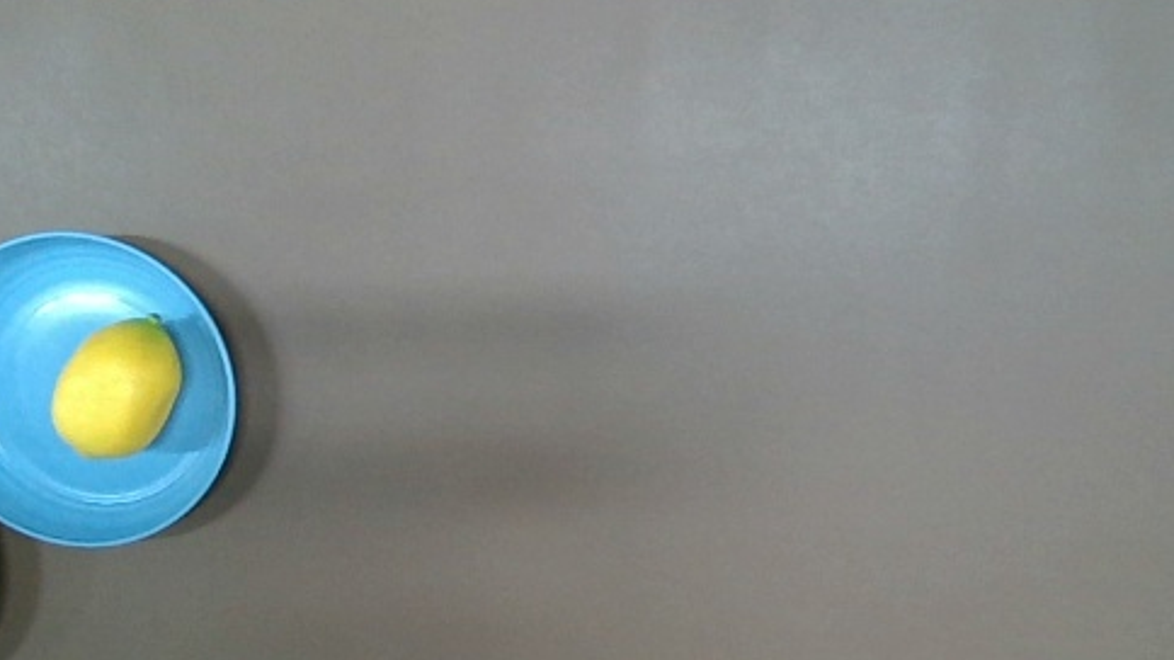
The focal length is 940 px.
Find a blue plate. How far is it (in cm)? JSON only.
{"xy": [6, 319], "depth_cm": 59.5}
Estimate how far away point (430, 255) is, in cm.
59.6
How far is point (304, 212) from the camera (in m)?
0.59
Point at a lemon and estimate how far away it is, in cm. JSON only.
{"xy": [115, 389], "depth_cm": 54.2}
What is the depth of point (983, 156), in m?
0.58
